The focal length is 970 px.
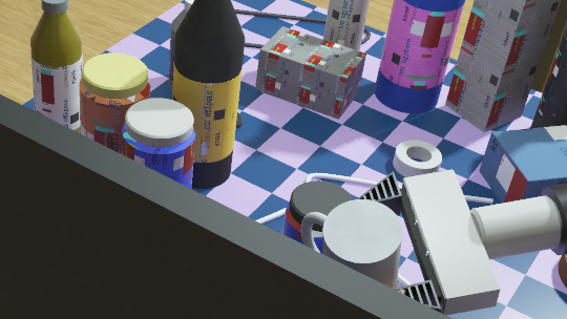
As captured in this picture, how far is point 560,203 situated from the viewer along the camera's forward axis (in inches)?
33.42

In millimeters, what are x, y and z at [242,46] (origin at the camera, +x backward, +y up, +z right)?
(-1050, 122, -45)

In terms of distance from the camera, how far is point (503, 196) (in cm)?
118.1

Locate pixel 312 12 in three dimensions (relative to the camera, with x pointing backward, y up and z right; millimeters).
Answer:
(-1503, 226, 44)

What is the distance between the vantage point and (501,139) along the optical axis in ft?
3.889

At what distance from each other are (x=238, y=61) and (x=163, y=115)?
105mm

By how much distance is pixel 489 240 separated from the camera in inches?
33.21

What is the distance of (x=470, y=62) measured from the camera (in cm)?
128.1

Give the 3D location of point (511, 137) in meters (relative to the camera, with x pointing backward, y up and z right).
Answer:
(-1.189, 0.026, 0.275)

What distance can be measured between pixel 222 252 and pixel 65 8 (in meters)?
0.693

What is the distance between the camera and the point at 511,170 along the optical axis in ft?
3.799

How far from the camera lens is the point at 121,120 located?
1068mm

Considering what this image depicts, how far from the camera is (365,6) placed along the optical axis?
4.289ft

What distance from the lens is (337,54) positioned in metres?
1.291
